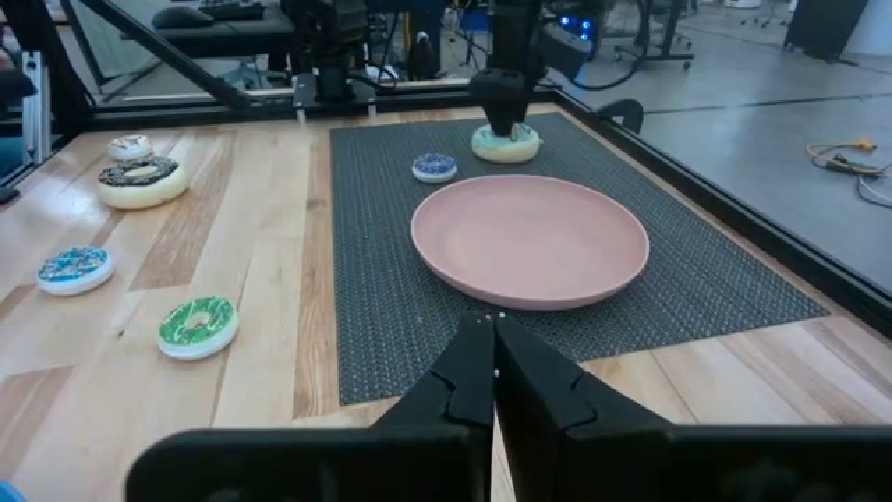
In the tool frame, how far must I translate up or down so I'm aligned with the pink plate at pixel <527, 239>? down: 74 mm
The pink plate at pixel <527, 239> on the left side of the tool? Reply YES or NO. NO
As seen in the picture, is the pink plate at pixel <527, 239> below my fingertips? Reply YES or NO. NO
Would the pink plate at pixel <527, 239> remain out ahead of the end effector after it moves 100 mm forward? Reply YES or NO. YES
